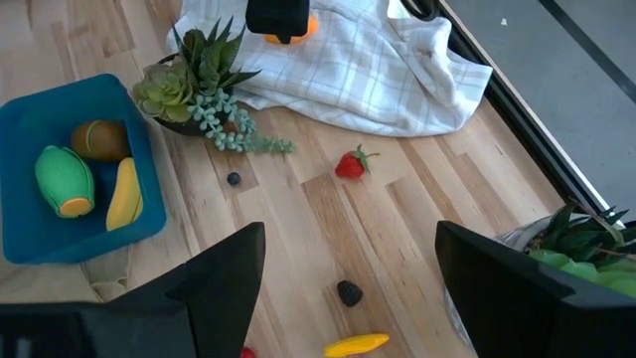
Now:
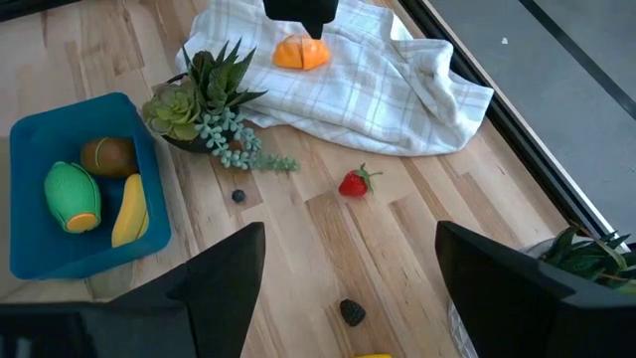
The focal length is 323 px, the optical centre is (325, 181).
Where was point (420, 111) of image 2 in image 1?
[418, 91]
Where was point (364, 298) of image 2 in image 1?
[361, 280]
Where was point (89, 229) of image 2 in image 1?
[83, 213]
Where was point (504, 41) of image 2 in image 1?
[503, 22]
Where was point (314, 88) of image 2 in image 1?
[309, 68]
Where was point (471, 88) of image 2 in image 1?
[470, 67]
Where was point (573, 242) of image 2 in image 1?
[571, 219]
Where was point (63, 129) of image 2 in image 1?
[52, 113]
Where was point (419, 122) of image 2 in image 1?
[417, 103]
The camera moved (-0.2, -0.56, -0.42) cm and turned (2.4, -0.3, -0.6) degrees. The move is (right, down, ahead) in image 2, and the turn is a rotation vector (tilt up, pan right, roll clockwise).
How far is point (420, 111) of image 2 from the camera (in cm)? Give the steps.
In image 1: (418, 91)
Lens distortion: small
With the camera's turn undone = (418, 91) rotated by (-2.4, 0.3, 0.6) degrees = (420, 106)
Shift in y = 106 - 111 = -5 px, too small to triangulate
Depth by eye ~ 42.0 cm
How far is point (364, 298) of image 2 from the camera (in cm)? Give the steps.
In image 1: (361, 280)
Lens distortion: small
With the camera's turn undone = (361, 280) rotated by (-2.4, 0.3, 0.6) degrees = (362, 295)
Shift in y = 295 - 298 = -3 px, too small to triangulate
Depth by eye ~ 34.8 cm
